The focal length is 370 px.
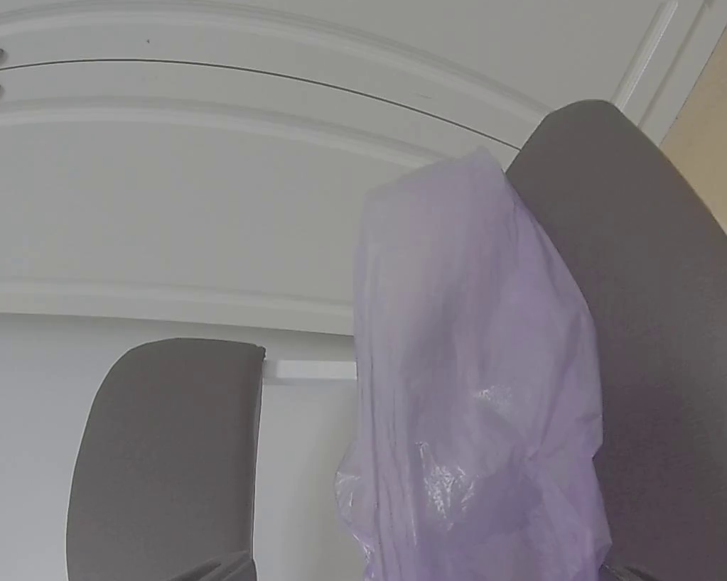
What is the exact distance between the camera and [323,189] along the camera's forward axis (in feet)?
1.75

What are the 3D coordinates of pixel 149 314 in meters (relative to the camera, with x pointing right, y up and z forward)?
(-0.364, -0.026, 0.597)

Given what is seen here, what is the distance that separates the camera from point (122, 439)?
0.35m

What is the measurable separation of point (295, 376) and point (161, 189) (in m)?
0.32

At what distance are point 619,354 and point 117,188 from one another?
1.954 ft

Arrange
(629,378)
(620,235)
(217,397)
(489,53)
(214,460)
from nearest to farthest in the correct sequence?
(629,378) < (620,235) < (214,460) < (217,397) < (489,53)

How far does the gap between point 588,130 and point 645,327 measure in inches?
5.04

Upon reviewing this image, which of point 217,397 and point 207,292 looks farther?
point 207,292

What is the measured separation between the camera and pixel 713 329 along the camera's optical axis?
0.10 metres

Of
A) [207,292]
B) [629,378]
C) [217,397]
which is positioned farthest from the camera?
[207,292]

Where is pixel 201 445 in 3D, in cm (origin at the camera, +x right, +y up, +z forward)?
(-17.8, -15.6, 35.8)

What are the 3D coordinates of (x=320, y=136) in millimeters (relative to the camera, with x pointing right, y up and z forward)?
(-60, 205, 493)

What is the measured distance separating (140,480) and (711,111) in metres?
0.96

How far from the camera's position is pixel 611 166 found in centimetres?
16.5

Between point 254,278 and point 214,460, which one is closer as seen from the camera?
point 214,460

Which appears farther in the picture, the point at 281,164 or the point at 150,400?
the point at 281,164

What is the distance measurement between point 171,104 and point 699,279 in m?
0.55

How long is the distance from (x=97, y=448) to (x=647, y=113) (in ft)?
2.99

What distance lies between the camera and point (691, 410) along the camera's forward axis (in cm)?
9.5

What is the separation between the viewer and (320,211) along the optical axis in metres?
0.55

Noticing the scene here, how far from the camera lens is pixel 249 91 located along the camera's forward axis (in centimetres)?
44.8

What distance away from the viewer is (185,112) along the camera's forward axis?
1.470ft

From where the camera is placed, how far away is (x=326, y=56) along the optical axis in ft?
1.43
